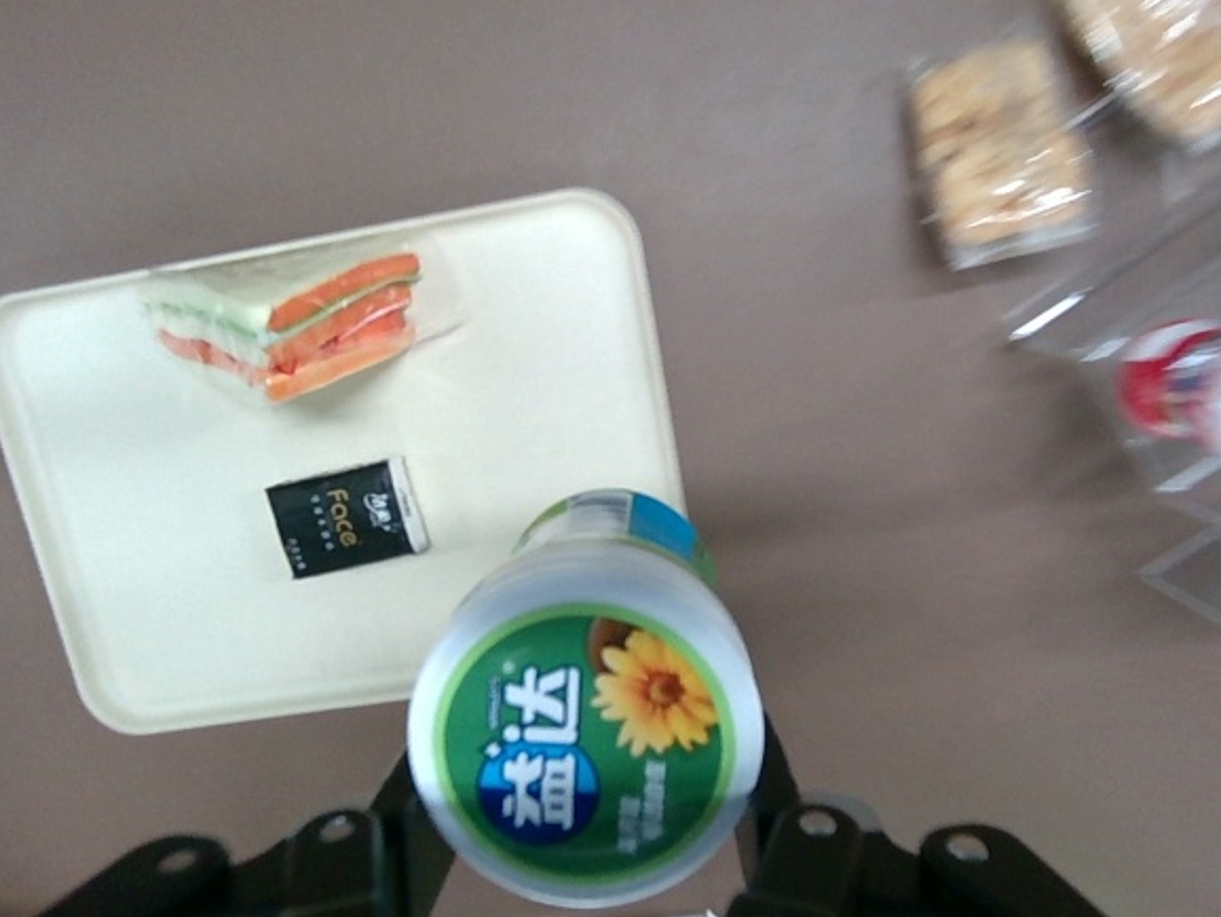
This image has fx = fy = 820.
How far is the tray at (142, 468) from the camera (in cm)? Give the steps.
Actual size ≈ 38.7 cm
Opposite edges: (30, 530), (667, 409)
Size in pixels = √((667 − 30)² + (530 − 409)²) = 648 px
Distance = focal length × actual size ÷ size in pixels = 820 × 38.7 ÷ 648 = 49.0 cm
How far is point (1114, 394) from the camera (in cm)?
44.2
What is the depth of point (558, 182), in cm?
43.5
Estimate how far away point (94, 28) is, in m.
0.43
